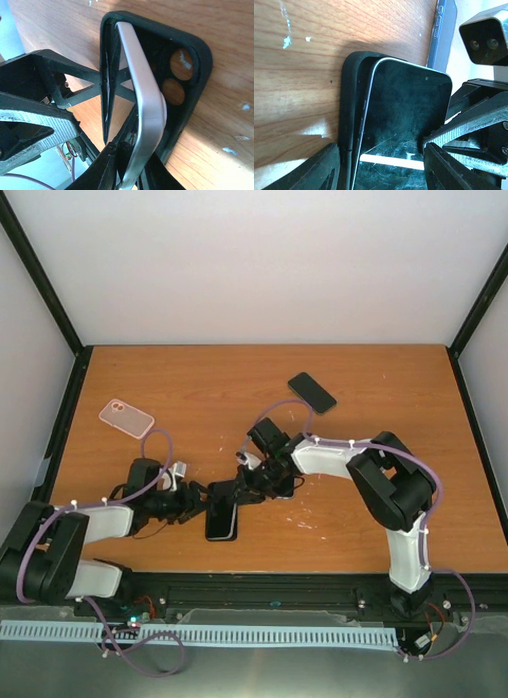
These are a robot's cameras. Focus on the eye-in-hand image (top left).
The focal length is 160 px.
Q1. How far should the fingers shift up or down, in the wrist frame, to be in line with the case at x=198, y=52 (m)? No need to be exact. Count up as positive.
A1. 0.06

Q2. The case at x=198, y=52 is on the left or the right of the end effector?
A2. right

